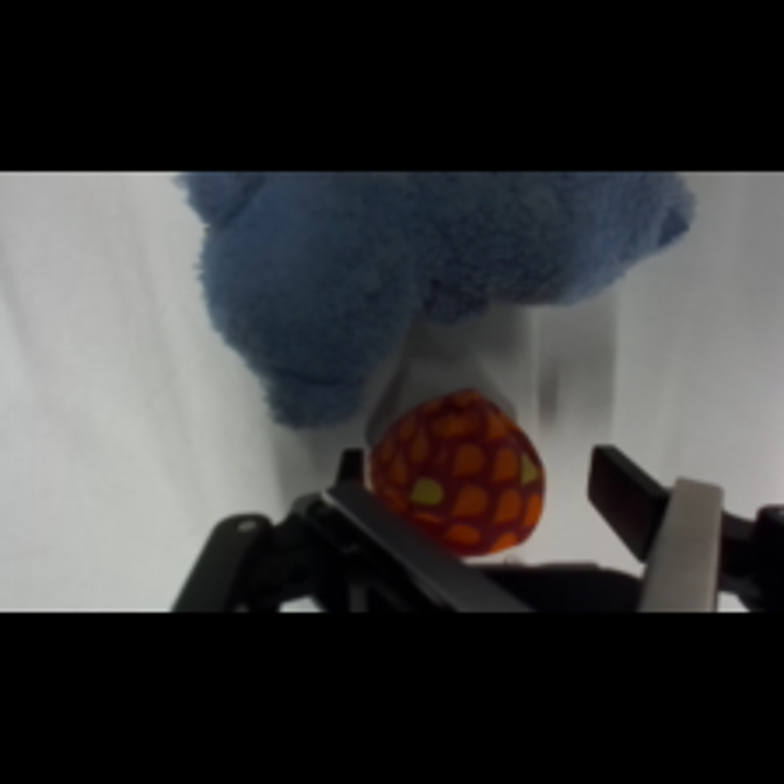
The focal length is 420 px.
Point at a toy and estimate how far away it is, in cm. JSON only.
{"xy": [460, 470], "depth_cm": 14.5}
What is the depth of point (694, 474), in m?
0.201
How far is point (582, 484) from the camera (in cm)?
20.1
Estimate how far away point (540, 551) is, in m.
0.210
